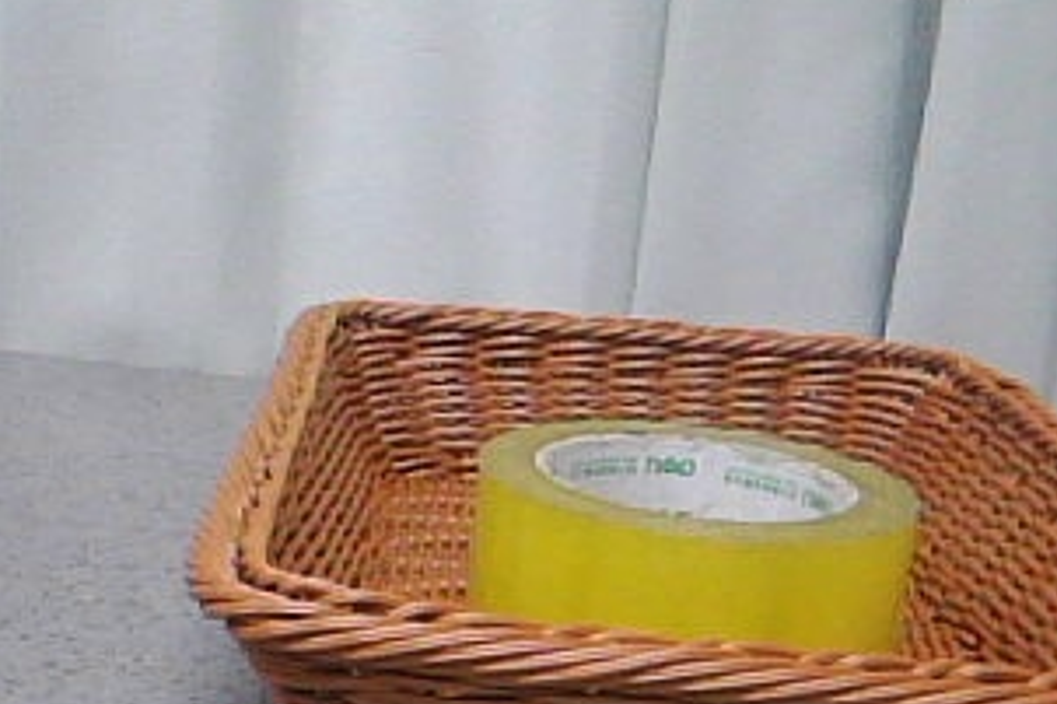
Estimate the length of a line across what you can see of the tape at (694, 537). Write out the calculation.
Actual span ~ 10.6 cm
Opposite edges: (473, 507), (911, 557)
Span in pixels = sqrt((911 - 473)**2 + (557 - 507)**2) = 441 px
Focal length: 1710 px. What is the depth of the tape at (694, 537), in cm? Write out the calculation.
Depth = focal length * actual span / span in pixels = 1710 * 10.6 / 441 = 41.1 cm
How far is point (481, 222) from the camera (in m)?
0.77
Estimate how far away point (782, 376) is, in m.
0.61
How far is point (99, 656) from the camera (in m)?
0.45
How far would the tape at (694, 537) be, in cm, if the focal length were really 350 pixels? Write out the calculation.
Depth = focal length * actual span / span in pixels = 350 * 10.6 / 441 = 8.4 cm
